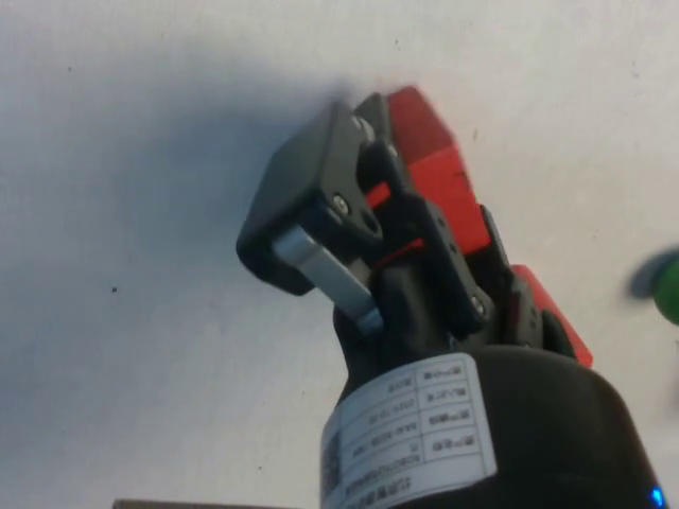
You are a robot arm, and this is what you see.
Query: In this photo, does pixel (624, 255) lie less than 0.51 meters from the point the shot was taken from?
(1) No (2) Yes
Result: 2
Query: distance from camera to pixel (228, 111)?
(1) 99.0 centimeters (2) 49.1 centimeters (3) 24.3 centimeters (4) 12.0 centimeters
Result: 3
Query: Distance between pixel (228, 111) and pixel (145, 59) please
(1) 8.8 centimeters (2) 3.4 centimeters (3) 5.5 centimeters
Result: 2
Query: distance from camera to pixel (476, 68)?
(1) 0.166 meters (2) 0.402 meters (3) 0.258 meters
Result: 3
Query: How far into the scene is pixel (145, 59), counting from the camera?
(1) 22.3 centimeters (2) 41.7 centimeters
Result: 1
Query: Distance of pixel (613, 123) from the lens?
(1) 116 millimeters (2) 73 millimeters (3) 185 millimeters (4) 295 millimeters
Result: 4
